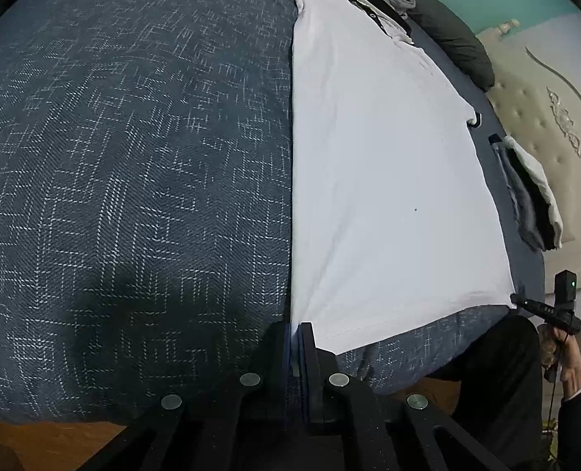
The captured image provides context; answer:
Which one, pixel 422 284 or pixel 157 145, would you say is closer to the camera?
pixel 157 145

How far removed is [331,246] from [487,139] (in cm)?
89.5

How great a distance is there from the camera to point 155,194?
10.9cm

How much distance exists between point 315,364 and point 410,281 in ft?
0.450

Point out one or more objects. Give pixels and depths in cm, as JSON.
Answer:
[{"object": "dark blue patterned bedspread", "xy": [125, 186], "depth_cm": 10.1}]

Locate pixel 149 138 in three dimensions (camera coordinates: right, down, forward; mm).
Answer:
(-74, -53, 113)

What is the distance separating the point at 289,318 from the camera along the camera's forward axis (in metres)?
0.129

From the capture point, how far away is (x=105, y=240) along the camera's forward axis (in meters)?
0.090

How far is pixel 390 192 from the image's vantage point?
205 millimetres

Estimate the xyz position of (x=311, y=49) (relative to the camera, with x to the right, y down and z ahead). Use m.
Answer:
(0.021, -0.199, 0.217)

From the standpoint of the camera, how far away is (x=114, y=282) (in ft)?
0.290

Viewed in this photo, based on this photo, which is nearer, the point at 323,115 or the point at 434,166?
the point at 323,115

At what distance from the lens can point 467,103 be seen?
1.761ft

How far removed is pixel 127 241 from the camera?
0.317ft

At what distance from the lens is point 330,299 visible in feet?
0.473

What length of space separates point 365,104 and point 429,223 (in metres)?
0.137

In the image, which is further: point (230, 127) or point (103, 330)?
point (230, 127)

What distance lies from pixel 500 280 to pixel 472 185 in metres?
0.169
